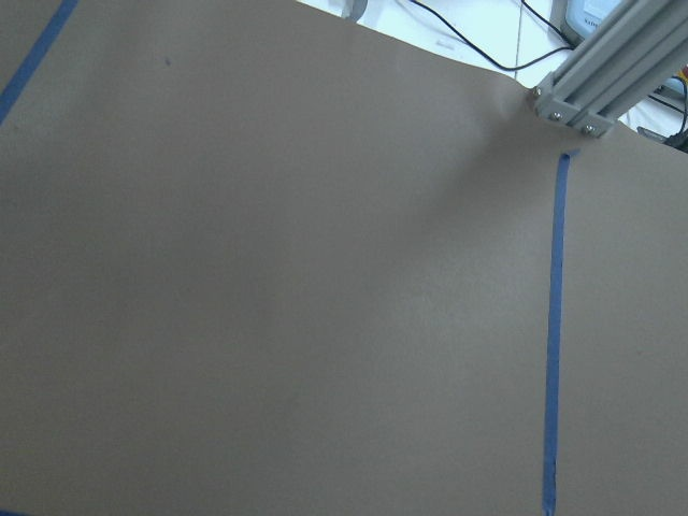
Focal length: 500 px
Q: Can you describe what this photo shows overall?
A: The photo looks down on a mostly bare, brownish-grey flat surface marked with strips of blue. A ridged silver-grey metal bar comes in at the upper right. Beyond the far edge of the surface there is a white area with dark cables and some partly visible equipment.
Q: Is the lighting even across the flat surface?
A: No, the lighting is uneven, with some parts of the surface looking darker than others.
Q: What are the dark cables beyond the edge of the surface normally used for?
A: Cables like these normally carry power or data between devices.
Q: Say the depth of the point @ (581, 86). Measure in centimetres. Round it. Digits only.
A: 40
Q: Now find how far the surface at (650, 211) is from the point @ (581, 86). Measure in centimetres. Round it. Digits only.
A: 13
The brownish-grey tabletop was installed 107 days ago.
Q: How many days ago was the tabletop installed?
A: The tabletop was installed 107 days ago.
